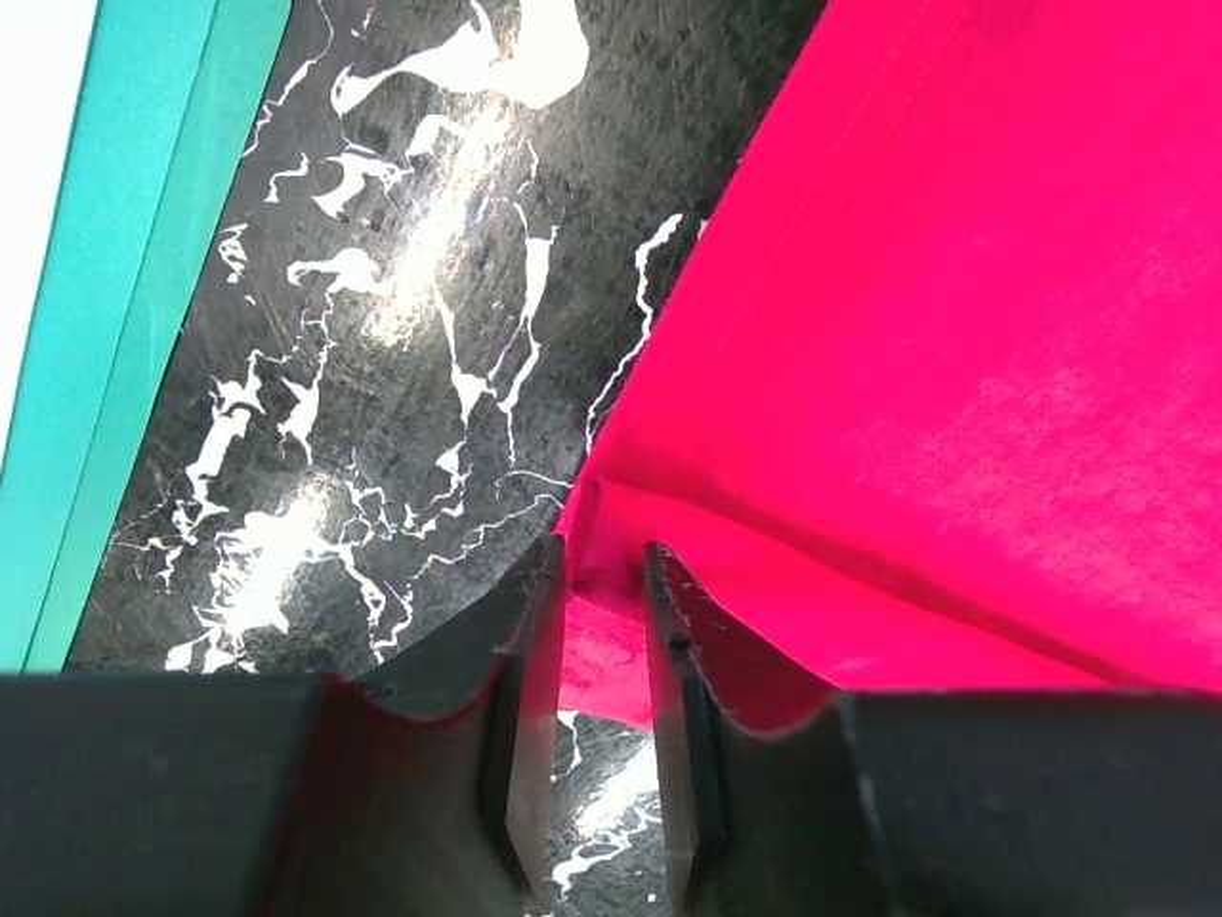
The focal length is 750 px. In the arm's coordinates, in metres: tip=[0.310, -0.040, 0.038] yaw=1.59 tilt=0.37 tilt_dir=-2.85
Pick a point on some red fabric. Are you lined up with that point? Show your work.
Red fabric: at (919, 415)
Going straight down, the gripper lands at: (613, 514)
Offset right in the picture ≈ 0.062 m
Offset up in the picture ≈ 0.024 m
Picture right, in the arm's axes = (cos(yaw), sin(yaw)) = (cos(1.59), sin(1.59)) = (-0.019, 1.000)
Picture up, in the arm's axes = (-sin(yaw), cos(yaw)) = (-1.000, -0.019)
Move = offset right × picture right + offset up × picture up = 0.062 × (-0.019, 1.000) + 0.024 × (-1.000, -0.019) = (-0.025, 0.062) m
Target = tip + move = (0.310, -0.040) + (-0.025, 0.062) = (0.285, 0.022) m
Length of the move = √((-0.025)² + 0.062²) = 0.067 m
Lined up (within 0.02 m)? 0.067 ≥ 0.02, so no
